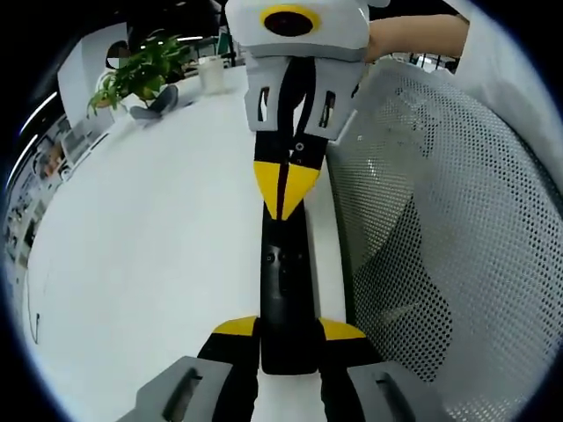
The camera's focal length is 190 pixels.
[request] Depth comparison between the white desk at [158, 264] and the remote control at [286, 290]: which is farther?
[reply] white desk
[request] is the spot at [206, 214] closer than 38 centimeters to the camera
Return a boolean.
[reply] True
[request] Work out how far the remote control at [286, 290] is from the spot at [243, 270]. (Unit: cm) Just the number.
[reply] 4.5
